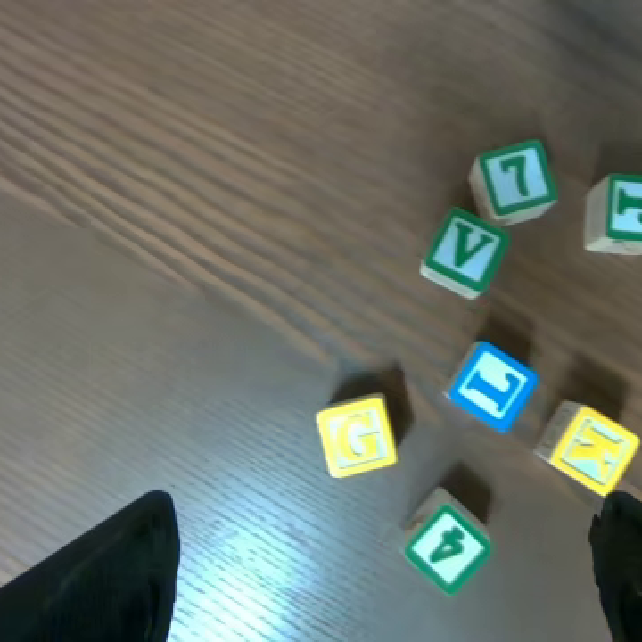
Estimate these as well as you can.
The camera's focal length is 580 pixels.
(1) With x counting up from the image's left edge, would assigning the green-lettered cube at (628, 198)'s x to the yellow-faced cube at (353, 427) by mistake give an x that is too small or too large?
Solution: too large
(2) Should a gripper that must stay clear of the green-lettered cube at (628, 198) avoid moving right from the yellow-faced cube at (353, 427), as seen by the camera?
Solution: yes
